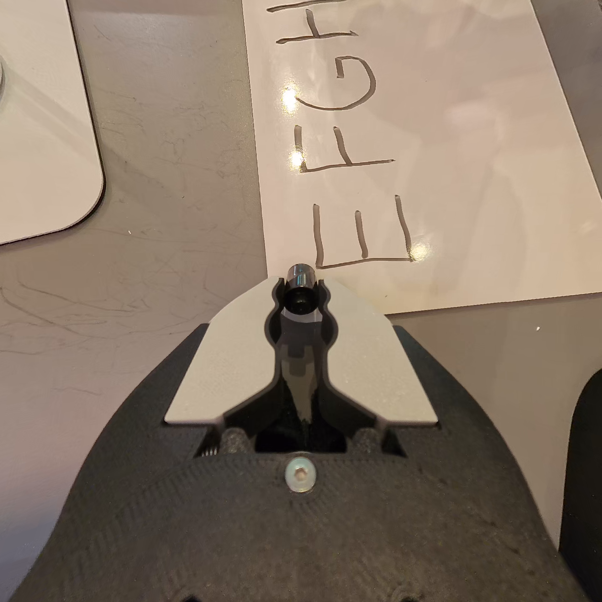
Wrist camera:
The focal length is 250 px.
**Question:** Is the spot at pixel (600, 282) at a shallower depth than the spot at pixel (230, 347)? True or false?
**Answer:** False.

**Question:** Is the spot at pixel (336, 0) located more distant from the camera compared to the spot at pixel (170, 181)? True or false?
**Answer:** True.

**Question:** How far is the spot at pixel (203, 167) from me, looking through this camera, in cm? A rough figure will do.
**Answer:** That's 16 centimeters.

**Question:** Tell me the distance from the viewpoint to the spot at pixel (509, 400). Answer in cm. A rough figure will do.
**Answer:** It's about 14 centimeters away.

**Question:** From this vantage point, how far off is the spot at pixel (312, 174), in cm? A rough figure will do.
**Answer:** I'd estimate 16 centimeters.

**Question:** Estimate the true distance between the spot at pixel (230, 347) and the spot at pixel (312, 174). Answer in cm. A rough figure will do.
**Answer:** I get 13 centimeters.

